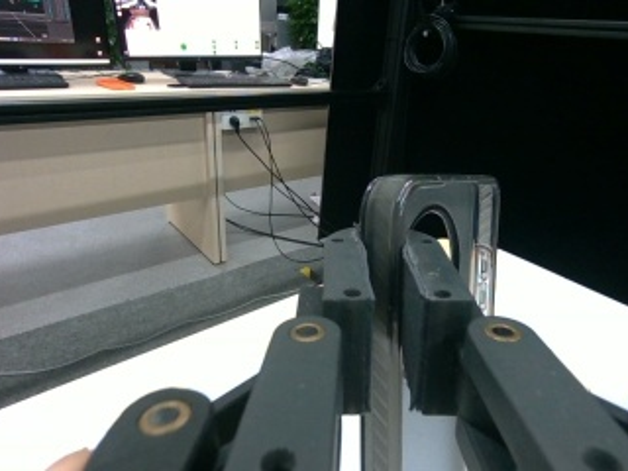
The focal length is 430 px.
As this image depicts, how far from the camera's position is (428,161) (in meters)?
1.46

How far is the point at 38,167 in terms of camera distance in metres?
1.37

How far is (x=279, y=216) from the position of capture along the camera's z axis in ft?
7.59

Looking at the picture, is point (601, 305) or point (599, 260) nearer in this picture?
point (601, 305)

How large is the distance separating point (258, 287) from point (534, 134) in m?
1.15

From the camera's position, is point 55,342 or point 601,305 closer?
point 601,305

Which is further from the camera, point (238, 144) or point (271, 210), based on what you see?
point (271, 210)

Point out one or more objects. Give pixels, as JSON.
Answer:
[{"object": "grey phone case", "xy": [436, 210]}]

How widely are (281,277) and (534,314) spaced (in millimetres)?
1358

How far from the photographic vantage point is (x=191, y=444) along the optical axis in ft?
0.18

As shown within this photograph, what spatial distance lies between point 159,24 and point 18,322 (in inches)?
48.02

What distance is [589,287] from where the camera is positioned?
1137mm

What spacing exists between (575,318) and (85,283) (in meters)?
1.74

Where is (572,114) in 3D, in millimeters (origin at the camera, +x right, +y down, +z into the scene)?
(682, -319, 1074)

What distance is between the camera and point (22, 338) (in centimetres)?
145.6

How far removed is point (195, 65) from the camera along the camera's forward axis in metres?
1.86

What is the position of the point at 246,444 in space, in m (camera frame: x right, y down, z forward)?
(-0.008, 0.025, 0.051)

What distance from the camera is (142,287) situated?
1738mm
